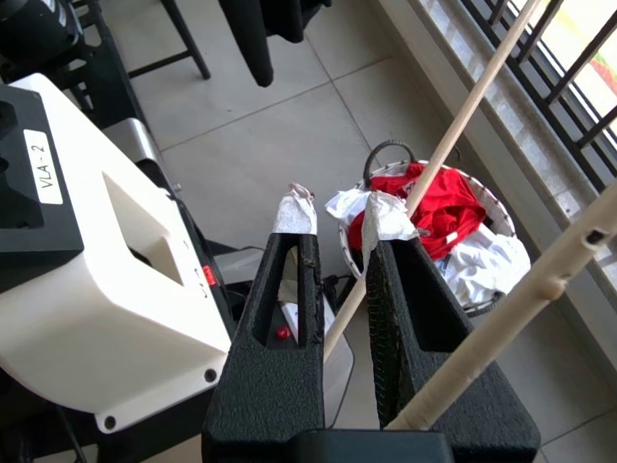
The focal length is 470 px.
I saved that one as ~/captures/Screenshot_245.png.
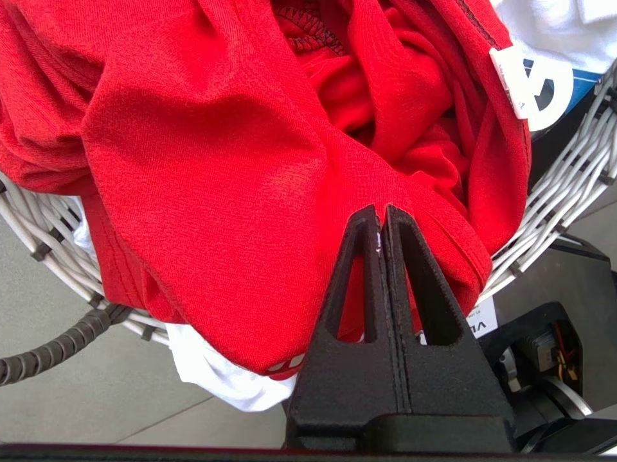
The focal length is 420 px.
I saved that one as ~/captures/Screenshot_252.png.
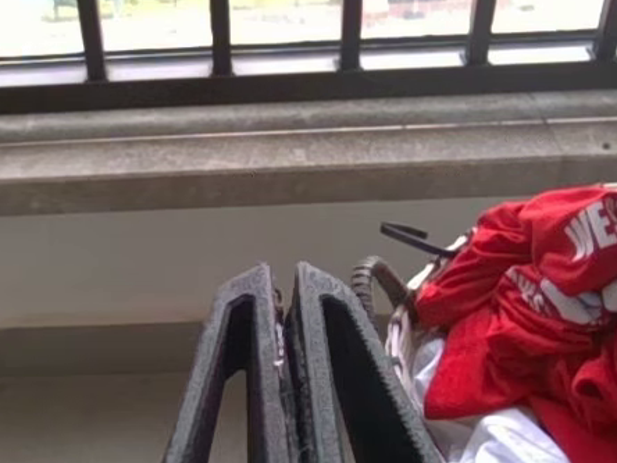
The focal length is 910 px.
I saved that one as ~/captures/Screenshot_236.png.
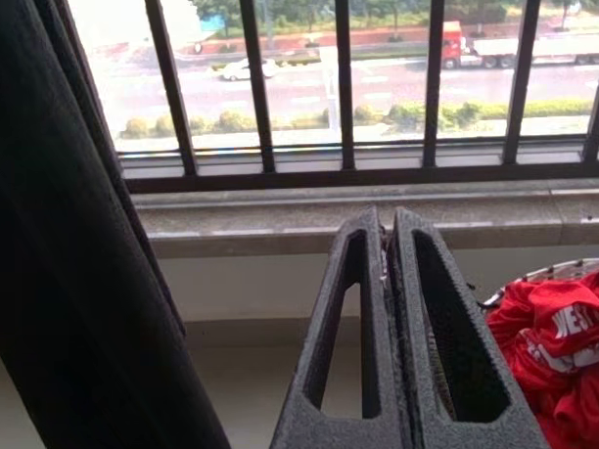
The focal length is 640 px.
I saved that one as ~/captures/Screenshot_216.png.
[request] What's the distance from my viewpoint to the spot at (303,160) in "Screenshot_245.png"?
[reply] 4.7 feet.
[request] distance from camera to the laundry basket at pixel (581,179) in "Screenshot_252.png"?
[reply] That's 0.9 feet.
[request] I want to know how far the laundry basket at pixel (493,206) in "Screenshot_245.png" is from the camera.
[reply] Approximately 3.4 feet.
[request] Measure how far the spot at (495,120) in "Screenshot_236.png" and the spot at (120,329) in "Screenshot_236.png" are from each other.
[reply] Approximately 1.5 feet.
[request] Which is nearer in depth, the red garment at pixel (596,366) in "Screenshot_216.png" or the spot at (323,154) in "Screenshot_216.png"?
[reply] Going with the red garment at pixel (596,366) in "Screenshot_216.png".
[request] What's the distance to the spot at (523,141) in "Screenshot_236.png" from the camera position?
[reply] Maybe 3.0 feet.
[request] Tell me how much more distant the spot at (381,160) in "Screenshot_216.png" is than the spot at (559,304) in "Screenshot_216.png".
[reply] It's 1.3 feet deeper.
